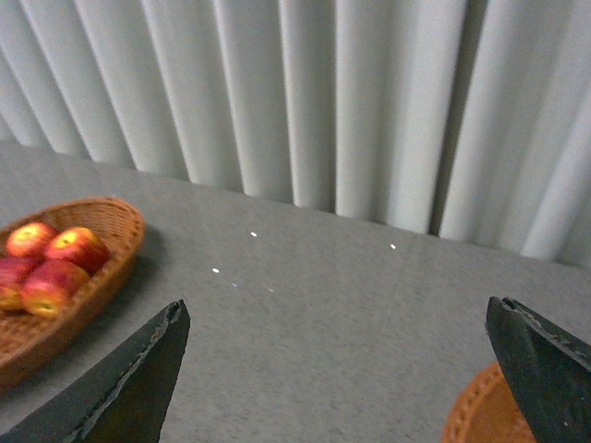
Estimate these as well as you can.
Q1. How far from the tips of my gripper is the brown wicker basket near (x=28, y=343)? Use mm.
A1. approx. 407 mm

